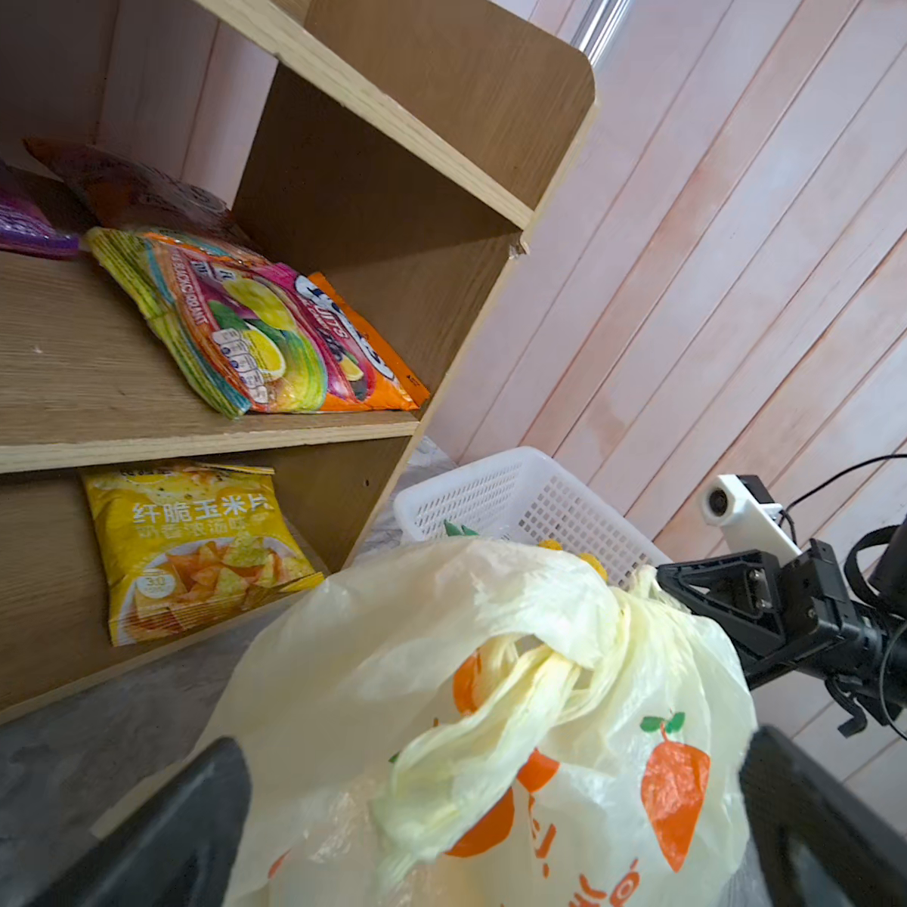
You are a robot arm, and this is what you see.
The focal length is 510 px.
Counting everything to the gripper's right as seen by the camera, is the yellow chip packet seen at [199, 546] one of the things counted?
Answer:
no
If a level laser beam moves upward across the image from its bottom, which of the bright candy packet seen at [269, 348] or the yellow chip packet seen at [199, 546] does it cross first?
Answer:
the yellow chip packet
